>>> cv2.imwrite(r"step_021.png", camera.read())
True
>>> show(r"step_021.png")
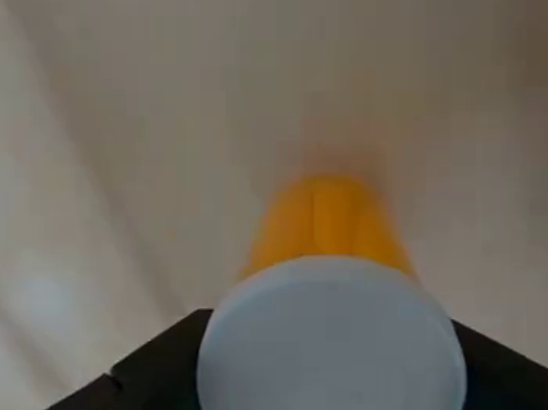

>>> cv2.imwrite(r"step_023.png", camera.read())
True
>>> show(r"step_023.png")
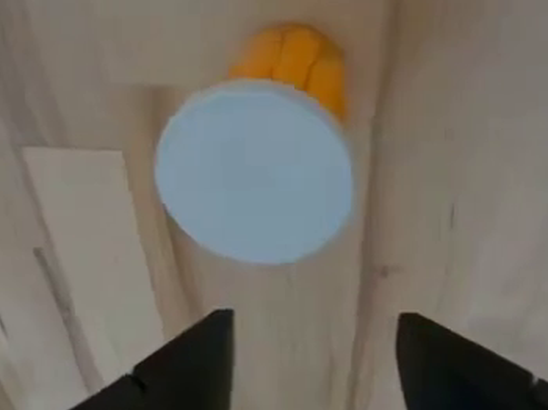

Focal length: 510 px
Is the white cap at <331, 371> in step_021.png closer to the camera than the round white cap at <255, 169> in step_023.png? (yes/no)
yes
